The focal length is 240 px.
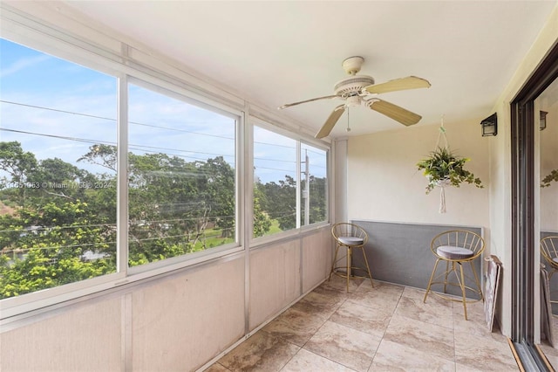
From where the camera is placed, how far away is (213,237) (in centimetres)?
221

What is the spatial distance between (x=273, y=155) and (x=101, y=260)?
78.6 inches

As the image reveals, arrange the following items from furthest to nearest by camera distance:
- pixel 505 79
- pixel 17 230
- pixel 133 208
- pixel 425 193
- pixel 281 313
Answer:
pixel 425 193
pixel 281 313
pixel 505 79
pixel 133 208
pixel 17 230

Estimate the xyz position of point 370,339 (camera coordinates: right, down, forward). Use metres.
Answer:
(0.91, 1.52, 2.40)

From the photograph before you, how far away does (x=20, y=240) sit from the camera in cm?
119

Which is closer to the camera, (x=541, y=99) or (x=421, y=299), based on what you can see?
(x=541, y=99)

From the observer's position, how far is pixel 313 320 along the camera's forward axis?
275 centimetres

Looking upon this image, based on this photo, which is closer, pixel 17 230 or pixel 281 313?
pixel 17 230

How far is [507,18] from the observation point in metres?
1.35

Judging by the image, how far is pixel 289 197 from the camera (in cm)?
333

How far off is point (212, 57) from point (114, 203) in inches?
47.4

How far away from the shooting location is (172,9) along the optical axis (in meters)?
1.29

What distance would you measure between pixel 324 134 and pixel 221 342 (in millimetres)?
2109

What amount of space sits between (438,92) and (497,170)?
116cm

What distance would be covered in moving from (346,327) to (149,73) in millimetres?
2977

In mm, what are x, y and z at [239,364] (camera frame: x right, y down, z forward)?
(-337, 1515, 2049)

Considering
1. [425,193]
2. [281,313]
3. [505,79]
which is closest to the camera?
[505,79]

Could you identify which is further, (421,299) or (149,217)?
(421,299)

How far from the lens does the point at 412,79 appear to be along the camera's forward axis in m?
1.30

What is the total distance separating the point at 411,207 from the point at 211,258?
3119 mm

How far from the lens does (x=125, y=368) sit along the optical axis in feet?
4.95

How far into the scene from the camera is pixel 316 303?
319cm

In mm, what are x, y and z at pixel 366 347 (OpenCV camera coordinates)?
(829, 1522, 2281)
